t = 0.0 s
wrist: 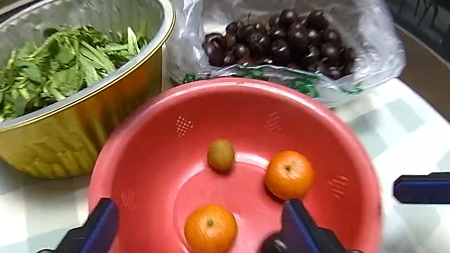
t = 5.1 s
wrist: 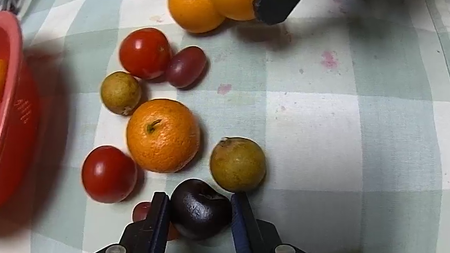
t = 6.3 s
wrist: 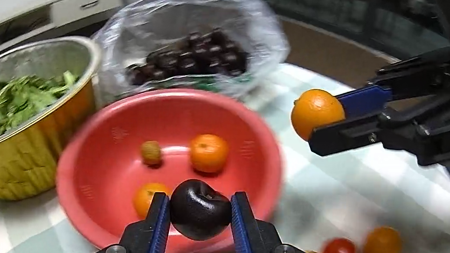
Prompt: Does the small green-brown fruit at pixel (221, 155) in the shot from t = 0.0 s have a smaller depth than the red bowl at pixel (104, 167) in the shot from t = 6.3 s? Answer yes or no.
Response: Yes

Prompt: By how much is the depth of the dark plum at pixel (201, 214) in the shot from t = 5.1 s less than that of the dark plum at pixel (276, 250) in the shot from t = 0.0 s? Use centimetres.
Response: 4.8

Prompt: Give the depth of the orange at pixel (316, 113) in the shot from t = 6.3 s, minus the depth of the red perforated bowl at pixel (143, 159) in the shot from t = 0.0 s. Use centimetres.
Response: -4.0

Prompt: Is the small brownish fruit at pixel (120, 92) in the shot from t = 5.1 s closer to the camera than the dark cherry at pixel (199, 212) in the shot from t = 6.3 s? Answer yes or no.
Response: No

